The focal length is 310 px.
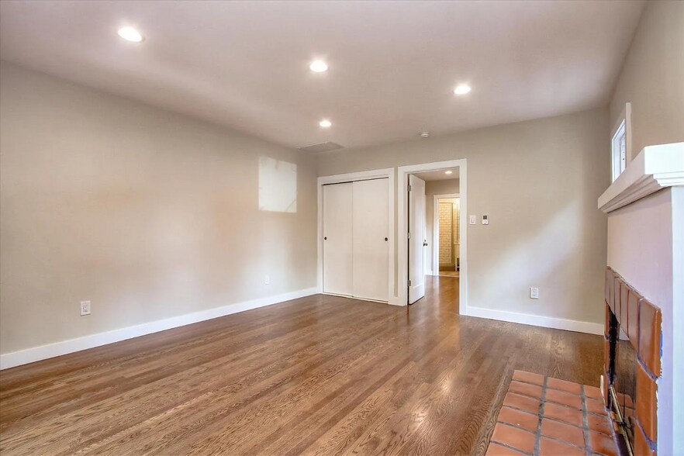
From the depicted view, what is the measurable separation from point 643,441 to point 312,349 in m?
2.29

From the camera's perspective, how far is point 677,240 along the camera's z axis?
761 mm

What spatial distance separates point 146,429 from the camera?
1.69 m

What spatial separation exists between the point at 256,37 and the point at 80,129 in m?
1.96

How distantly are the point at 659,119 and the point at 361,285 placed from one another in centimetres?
394

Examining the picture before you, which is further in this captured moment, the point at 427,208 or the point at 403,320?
the point at 427,208

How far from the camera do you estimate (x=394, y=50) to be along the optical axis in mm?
2213

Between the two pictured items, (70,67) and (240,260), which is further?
(240,260)

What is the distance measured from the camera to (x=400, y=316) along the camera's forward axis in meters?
3.95

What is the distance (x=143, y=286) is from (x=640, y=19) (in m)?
4.44

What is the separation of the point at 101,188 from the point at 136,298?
1.13 metres

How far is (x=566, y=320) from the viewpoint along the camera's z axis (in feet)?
11.2

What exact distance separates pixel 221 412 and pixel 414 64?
2725mm

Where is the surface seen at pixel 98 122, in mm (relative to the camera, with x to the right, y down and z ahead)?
(-2263, -985, 2920)

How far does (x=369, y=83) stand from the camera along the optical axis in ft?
8.93

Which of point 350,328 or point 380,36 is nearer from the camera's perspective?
point 380,36

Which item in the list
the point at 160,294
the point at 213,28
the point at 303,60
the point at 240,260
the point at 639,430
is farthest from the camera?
the point at 240,260

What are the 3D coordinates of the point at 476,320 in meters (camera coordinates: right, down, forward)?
(1.61, 1.11, 3.74)

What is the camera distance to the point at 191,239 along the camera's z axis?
11.9 feet

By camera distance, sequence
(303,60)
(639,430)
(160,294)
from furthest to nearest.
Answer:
(160,294) → (303,60) → (639,430)

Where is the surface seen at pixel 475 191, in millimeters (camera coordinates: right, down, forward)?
(1685, -454, 3951)

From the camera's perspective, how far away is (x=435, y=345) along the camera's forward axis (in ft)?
9.61

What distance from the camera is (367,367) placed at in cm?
246
